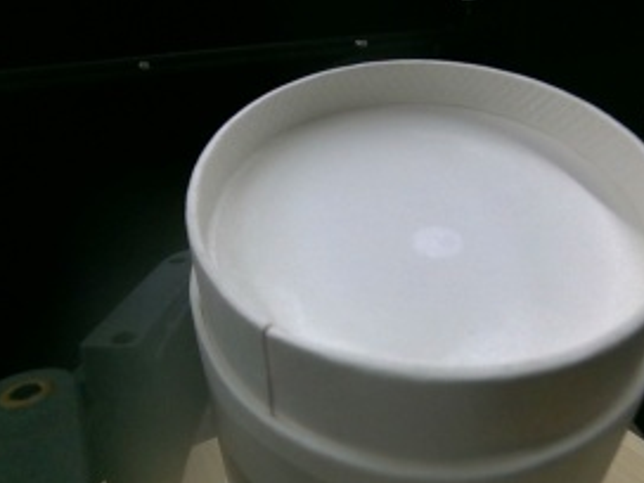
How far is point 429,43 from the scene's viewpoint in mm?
1341

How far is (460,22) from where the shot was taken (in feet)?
4.494

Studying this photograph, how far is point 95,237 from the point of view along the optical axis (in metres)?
1.157

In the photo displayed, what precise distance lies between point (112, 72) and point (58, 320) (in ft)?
1.784

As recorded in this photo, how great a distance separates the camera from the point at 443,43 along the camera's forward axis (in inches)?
53.31

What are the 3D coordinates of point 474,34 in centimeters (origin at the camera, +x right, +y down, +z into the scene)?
(42.1, -57.0, 138.6)

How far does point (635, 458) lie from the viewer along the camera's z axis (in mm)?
470

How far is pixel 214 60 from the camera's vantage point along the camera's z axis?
115.1cm

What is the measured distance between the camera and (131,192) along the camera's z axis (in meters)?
1.163

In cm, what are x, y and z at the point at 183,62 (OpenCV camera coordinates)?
(-29.6, -38.5, 113.1)

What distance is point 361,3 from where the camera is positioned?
1.266 m

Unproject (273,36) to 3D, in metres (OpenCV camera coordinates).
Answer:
(-0.111, -0.477, 1.209)

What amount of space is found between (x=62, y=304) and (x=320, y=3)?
90.1 cm

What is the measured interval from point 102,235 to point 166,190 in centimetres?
16.7

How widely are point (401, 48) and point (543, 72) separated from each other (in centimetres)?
37.0

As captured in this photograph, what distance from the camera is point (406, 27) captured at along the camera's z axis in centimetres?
132.8
